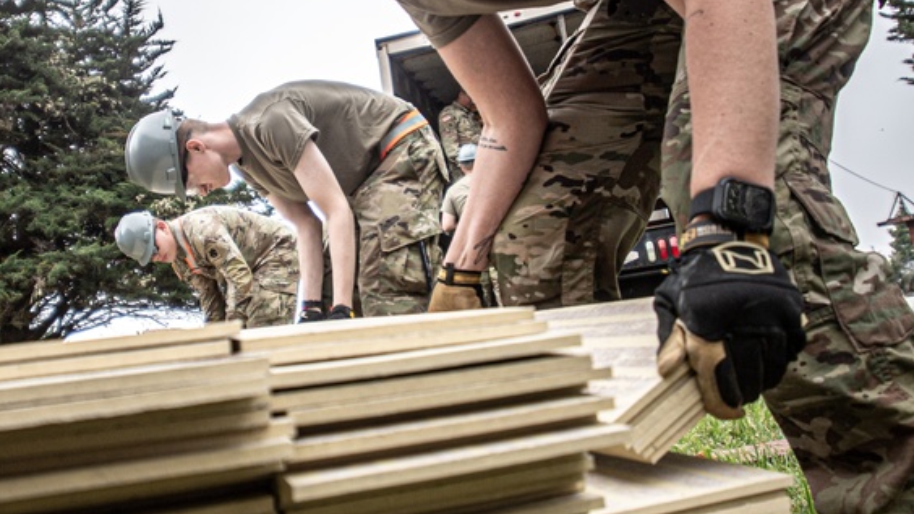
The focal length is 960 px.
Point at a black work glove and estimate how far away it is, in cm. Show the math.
Pixel: (730, 323)
Opposite edges: (726, 240), (733, 417)
Size in pixels = √((733 - 726)² + (417 - 240)²) = 177 px
Physical size ≈ 16.4 cm
Depth = focal length · physical size / size in pixels = 960 · 16.4 / 177 = 88.9 cm
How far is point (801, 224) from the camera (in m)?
1.090
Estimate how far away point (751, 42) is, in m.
1.008
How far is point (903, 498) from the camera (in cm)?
105.4
